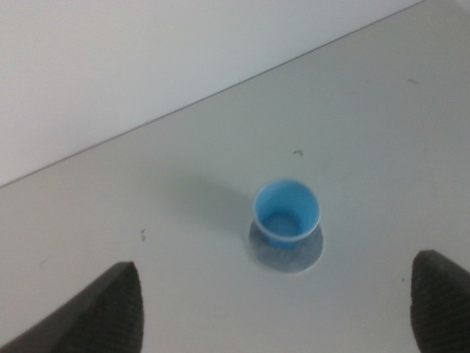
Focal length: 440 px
### how far till the fingertips are even with the cup
15.6 inches

### Is the cup positioned to the left or right of the gripper in this frame?
right

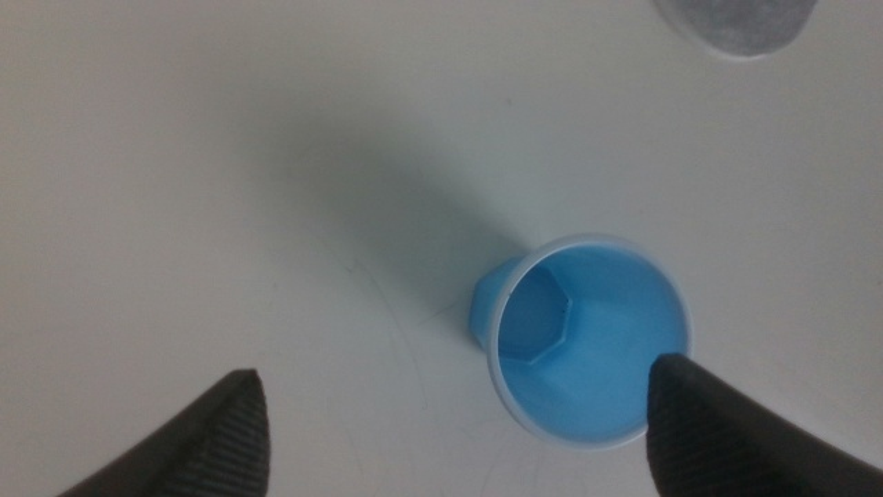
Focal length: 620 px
### how far till the fingertips are even with the cup
5.8 inches

### Is the cup positioned to the left or right of the gripper in this frame?
right

